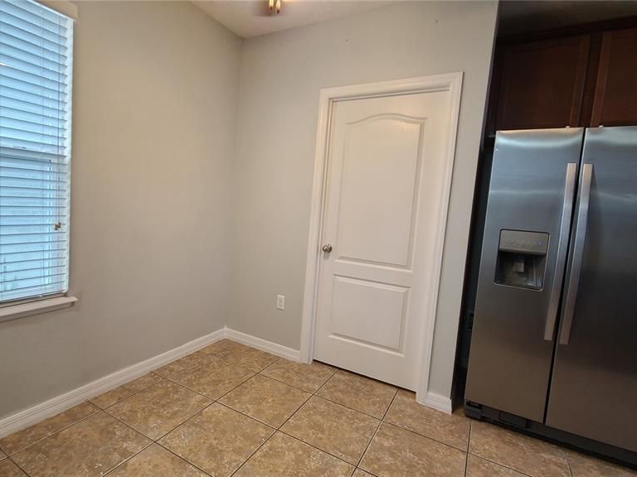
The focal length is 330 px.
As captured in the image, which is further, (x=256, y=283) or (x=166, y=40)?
(x=256, y=283)

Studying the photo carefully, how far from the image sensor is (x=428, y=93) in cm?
224

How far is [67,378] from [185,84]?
2.07 metres

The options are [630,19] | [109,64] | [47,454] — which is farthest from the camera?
[630,19]

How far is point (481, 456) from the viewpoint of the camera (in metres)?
1.83

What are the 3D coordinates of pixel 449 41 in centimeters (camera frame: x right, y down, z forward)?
(80, -122, 213)

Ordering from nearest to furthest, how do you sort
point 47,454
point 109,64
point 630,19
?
point 47,454
point 109,64
point 630,19

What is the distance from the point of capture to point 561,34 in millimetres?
2365

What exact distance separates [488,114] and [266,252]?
198 centimetres

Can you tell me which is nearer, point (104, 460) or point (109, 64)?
point (104, 460)

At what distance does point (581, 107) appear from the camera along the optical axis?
2329 mm

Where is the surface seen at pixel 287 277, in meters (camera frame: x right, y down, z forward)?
(-0.27, 0.33, 2.72)

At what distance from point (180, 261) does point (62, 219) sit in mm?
891

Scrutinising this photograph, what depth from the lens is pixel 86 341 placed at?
1868 mm

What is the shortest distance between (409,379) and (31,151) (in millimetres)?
2677

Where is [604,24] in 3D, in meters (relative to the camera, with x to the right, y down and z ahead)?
(1.79, -1.36, 2.29)

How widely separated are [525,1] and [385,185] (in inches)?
54.5

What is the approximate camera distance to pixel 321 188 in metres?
2.55

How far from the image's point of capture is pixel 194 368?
2388 mm

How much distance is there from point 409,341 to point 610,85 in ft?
6.80

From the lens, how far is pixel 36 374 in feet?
5.36

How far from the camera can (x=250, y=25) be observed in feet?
8.39
